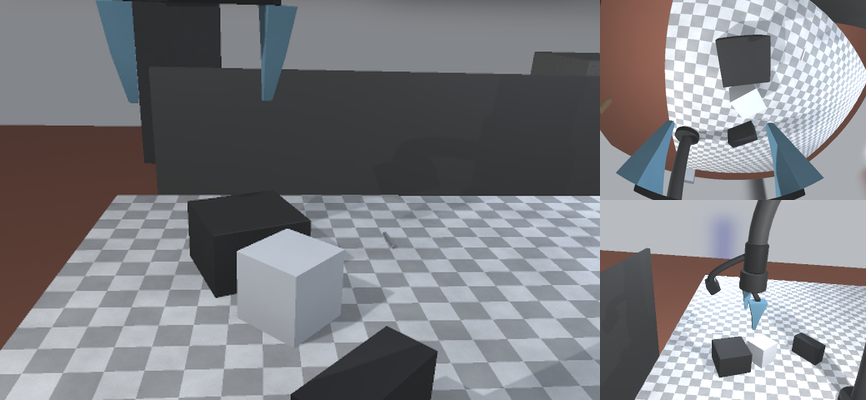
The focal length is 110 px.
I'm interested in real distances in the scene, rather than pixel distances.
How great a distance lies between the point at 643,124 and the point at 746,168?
6.620ft

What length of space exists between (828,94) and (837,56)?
144 mm

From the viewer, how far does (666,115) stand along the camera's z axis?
144.7cm

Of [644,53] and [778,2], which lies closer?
[778,2]

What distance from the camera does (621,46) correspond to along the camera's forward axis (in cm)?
76.4

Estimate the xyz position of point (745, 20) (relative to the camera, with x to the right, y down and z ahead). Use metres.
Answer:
(0.026, -0.157, 0.179)

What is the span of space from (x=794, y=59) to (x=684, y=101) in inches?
12.22

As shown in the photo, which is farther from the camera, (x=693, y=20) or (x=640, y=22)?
(x=640, y=22)

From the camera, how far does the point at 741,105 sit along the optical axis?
0.735 ft

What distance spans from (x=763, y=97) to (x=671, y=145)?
2377mm

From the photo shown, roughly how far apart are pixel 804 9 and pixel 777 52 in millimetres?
138

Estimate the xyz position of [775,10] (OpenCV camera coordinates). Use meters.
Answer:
(0.092, -0.186, 0.163)

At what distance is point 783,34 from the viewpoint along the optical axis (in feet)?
0.64

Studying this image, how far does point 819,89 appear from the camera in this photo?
28.8 cm

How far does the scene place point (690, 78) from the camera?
244 millimetres

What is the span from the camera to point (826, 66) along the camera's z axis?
0.24 metres

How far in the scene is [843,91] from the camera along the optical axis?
1.000 feet

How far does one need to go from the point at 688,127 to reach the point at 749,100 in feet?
0.77

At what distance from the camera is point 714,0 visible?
0.15 meters

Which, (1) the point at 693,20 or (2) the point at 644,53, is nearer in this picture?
(1) the point at 693,20

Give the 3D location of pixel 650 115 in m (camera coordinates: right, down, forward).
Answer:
(-1.334, 0.258, 1.431)
